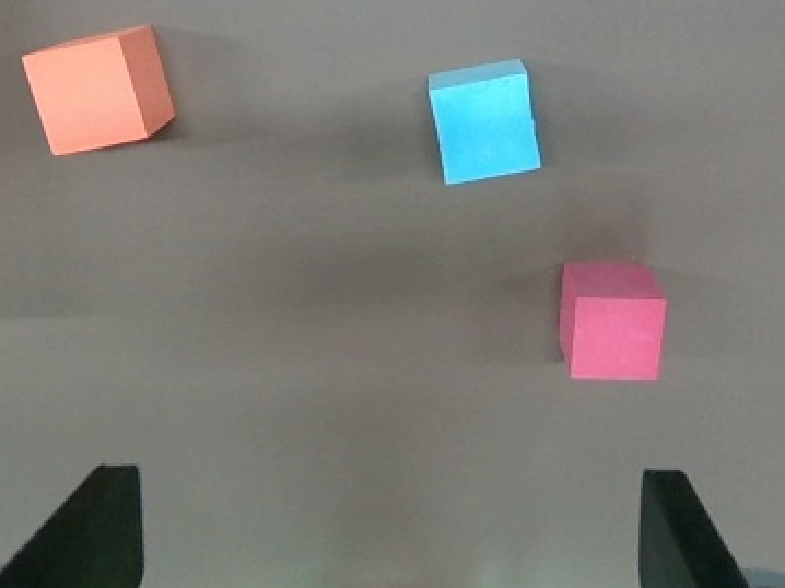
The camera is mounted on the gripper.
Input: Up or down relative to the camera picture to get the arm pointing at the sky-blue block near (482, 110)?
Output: up
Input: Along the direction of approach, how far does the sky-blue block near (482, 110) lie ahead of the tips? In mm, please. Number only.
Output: 345
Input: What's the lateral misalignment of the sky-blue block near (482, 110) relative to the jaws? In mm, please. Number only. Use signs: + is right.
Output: +29
